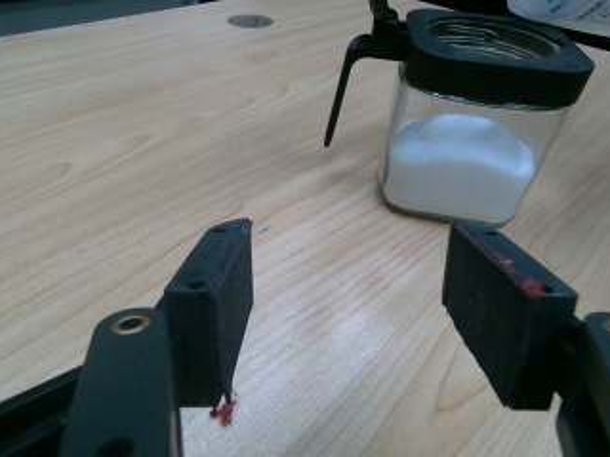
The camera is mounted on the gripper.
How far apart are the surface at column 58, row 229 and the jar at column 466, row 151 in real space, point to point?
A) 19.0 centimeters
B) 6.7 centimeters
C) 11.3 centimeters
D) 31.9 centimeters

A

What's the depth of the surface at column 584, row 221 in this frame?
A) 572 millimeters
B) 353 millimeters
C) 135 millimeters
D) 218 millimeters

D

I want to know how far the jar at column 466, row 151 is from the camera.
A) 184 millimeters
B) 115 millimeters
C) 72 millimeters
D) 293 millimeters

A

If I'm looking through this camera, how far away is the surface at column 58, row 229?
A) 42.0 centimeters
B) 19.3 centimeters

B

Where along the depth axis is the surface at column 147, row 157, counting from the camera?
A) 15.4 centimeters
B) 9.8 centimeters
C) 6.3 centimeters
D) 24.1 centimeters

D

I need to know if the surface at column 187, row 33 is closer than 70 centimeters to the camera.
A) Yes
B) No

A

